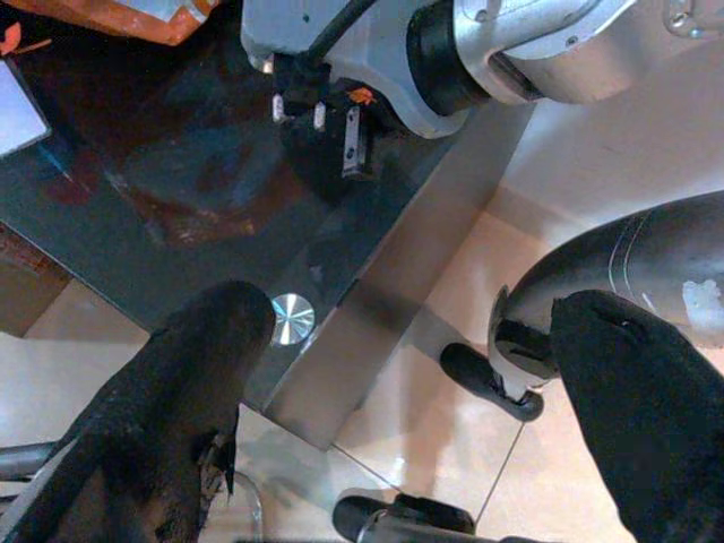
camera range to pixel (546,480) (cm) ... 69.1
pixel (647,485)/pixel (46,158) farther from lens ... pixel (46,158)
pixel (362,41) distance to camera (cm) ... 17.9
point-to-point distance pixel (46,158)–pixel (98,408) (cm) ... 28.3
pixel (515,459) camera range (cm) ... 70.1
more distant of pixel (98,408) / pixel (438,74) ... pixel (438,74)
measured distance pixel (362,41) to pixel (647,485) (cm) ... 17.1
